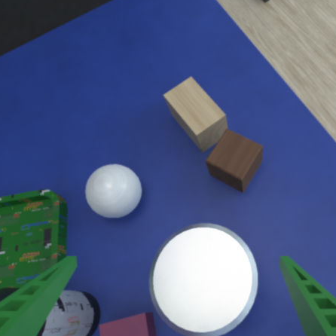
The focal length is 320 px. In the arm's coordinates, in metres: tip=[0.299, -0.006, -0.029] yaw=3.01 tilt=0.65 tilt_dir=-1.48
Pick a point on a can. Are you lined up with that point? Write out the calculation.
Can: pixel (203, 280)
Spot straight below the gripper: (194, 269)
Offset right in the picture ≈ 0.006 m
Offset up in the picture ≈ -0.007 m
Picture right, in the arm's axes = (cos(yaw), sin(yaw)) = (cos(3.01), sin(3.01)) = (-0.991, 0.131)
Picture up, in the arm's axes = (-sin(yaw), cos(yaw)) = (-0.131, -0.991)
Move = offset right × picture right + offset up × picture up = 0.006 × (-0.991, 0.131) + (-0.007) × (-0.131, -0.991) = (-0.005, 0.008) m
Goal = tip + move = (0.299, -0.006) + (-0.005, 0.008) = (0.294, 0.002) m
Distance to move = √((-0.005)² + 0.008²) = 0.009 m
Lined up (within 0.02 m)? 0.009 < 0.02, so yes
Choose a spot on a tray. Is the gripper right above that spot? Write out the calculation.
Tray: pixel (17, 238)
Spot straight below the gripper: (194, 269)
Offset right in the picture ≈ -0.218 m
Offset up in the picture ≈ 0.044 m
Picture right, in the arm's axes = (cos(yaw), sin(yaw)) = (cos(3.01), sin(3.01)) = (-0.991, 0.131)
Picture up, in the arm's axes = (-sin(yaw), cos(yaw)) = (-0.131, -0.991)
Move = offset right × picture right + offset up × picture up = -0.218 × (-0.991, 0.131) + 0.044 × (-0.131, -0.991) = (0.210, -0.072) m
Goal = tip + move = (0.299, -0.006) + (0.210, -0.072) = (0.509, -0.078) m
Distance to move = √(0.210² + (-0.072)²) = 0.222 m
Lined up (within 0.02 m)? 0.222 ≥ 0.02, so no
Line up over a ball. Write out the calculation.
Ball: pixel (113, 191)
Spot straight below the gripper: (194, 269)
Offset right in the picture ≈ -0.090 m
Offset up in the picture ≈ 0.078 m
Picture right, in the arm's axes = (cos(yaw), sin(yaw)) = (cos(3.01), sin(3.01)) = (-0.991, 0.131)
Picture up, in the arm's axes = (-sin(yaw), cos(yaw)) = (-0.131, -0.991)
Move = offset right × picture right + offset up × picture up = -0.090 × (-0.991, 0.131) + 0.078 × (-0.131, -0.991) = (0.079, -0.089) m
Goal = tip + move = (0.299, -0.006) + (0.079, -0.089) = (0.378, -0.095) m
Distance to move = √(0.079² + (-0.089)²) = 0.119 m
Lined up to begin with (within 0.02 m)? 0.119 ≥ 0.02, so no
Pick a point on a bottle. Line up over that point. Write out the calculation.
Bottle: pixel (62, 322)
Spot straight below the gripper: (194, 269)
Offset right in the picture ≈ -0.112 m
Offset up in the picture ≈ -0.035 m
Picture right, in the arm's axes = (cos(yaw), sin(yaw)) = (cos(3.01), sin(3.01)) = (-0.991, 0.131)
Picture up, in the arm's axes = (-sin(yaw), cos(yaw)) = (-0.131, -0.991)
Move = offset right × picture right + offset up × picture up = -0.112 × (-0.991, 0.131) + (-0.035) × (-0.131, -0.991) = (0.116, 0.020) m
Goal = tip + move = (0.299, -0.006) + (0.116, 0.020) = (0.415, 0.014) m
Distance to move = √(0.116² + 0.020²) = 0.118 m
Lined up to begin with (within 0.02 m)? 0.118 ≥ 0.02, so no
